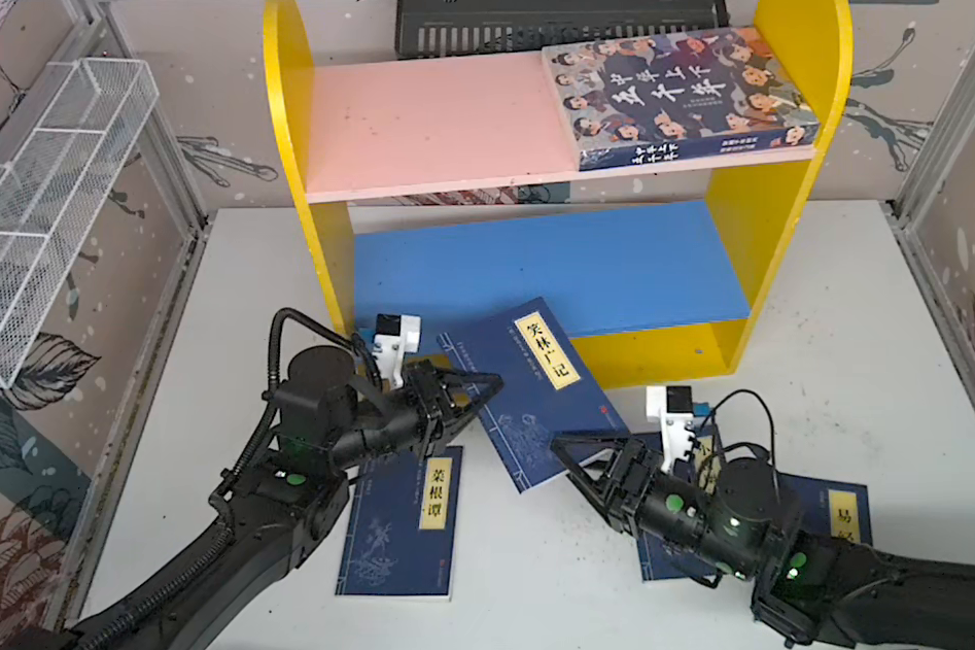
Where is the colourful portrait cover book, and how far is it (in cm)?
(694, 95), 73.4 cm
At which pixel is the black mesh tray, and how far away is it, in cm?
(483, 18), 96.2 cm
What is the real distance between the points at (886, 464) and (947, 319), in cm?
32.5
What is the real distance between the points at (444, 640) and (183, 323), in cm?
59.1
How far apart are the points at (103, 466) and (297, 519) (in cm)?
55.5
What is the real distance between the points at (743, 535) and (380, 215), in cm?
80.9
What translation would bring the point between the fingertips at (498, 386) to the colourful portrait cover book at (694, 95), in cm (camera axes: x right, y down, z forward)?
19.3, -29.2, -4.0
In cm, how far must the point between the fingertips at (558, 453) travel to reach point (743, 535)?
20.3
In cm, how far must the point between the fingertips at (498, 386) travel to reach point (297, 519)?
25.1
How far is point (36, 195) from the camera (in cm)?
82.1
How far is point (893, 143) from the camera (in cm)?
117.7
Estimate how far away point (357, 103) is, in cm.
76.6
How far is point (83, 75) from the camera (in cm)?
91.2
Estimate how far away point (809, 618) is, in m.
0.608
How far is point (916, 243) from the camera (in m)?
1.243
